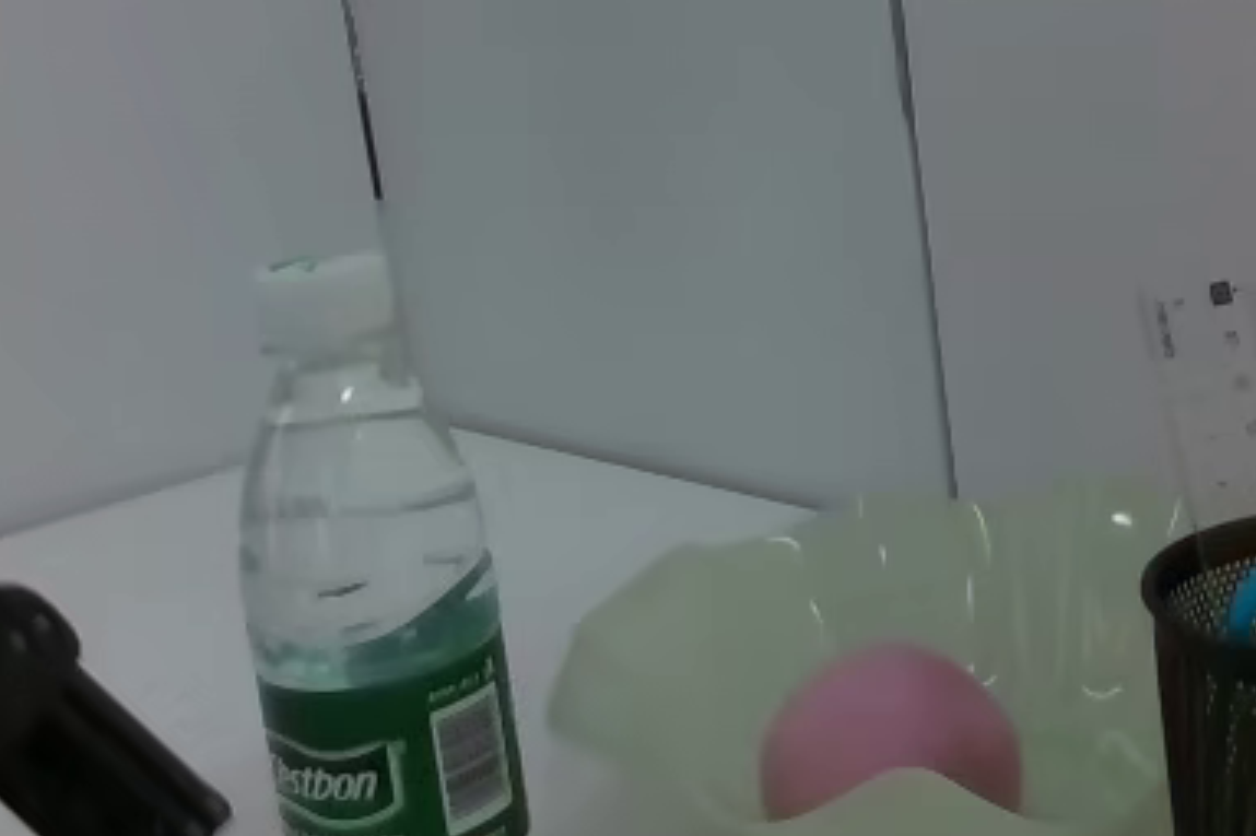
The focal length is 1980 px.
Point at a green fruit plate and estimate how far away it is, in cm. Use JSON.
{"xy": [677, 640], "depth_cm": 57.0}
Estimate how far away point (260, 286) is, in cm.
46.3
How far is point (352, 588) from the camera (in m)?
0.465
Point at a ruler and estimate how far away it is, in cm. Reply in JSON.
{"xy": [1228, 404], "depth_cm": 43.3}
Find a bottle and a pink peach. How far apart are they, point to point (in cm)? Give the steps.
Bottle: pixel (382, 663), depth ≈ 46.4 cm
Pink peach: pixel (893, 732), depth ≈ 48.7 cm
Difference across the image ≈ 12.3 cm
Depth difference = 48.7 - 46.4 = 2.3 cm
Distance = √(difference across the image² + depth difference²) = √(12.3² + 2.3²) = 12.5 cm
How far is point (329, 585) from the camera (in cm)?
46.5
